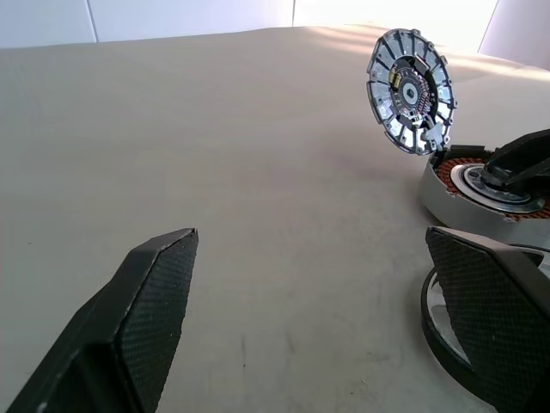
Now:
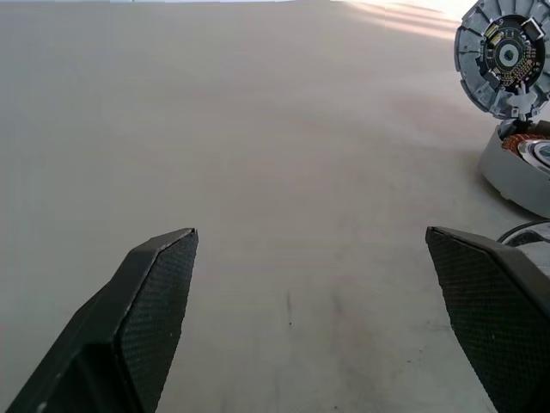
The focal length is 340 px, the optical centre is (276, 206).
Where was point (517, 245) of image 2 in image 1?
hidden
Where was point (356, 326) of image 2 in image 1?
[305, 363]
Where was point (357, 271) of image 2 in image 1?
[307, 308]
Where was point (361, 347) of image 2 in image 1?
[309, 382]
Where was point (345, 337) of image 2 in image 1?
[295, 374]
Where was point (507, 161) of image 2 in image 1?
[442, 192]
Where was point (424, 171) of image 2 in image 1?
[373, 202]
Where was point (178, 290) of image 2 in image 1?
on the gripper
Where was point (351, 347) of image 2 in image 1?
[301, 383]
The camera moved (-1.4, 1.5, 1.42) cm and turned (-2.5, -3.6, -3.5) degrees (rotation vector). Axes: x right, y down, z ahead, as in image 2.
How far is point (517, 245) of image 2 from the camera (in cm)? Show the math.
Same point in image 1: hidden, so can't triangulate
Depth ≈ 17.2 cm
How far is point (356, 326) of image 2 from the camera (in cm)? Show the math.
Same point in image 1: (305, 363)
Lens distortion: small
Without the rotation = (305, 363) rotated by (2.5, 3.6, 3.5) degrees = (317, 348)
Shift in x = 317 - 356 = -39 px
Pixels from centre = 317 - 276 = 41 px
Depth = (focal length · move right - pixels from centre · move ahead) / shift = (340 · (-1.4) - 41 · 1.42) / (-39) = (-476 - 58.22) / (-39) = -534.22 / (-39) = 13.7 cm
